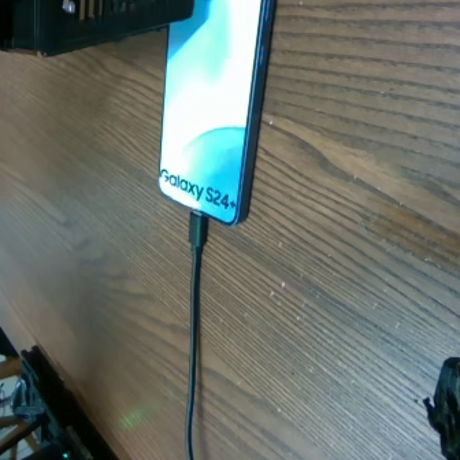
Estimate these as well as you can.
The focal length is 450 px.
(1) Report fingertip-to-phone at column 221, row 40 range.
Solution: 0.189 m
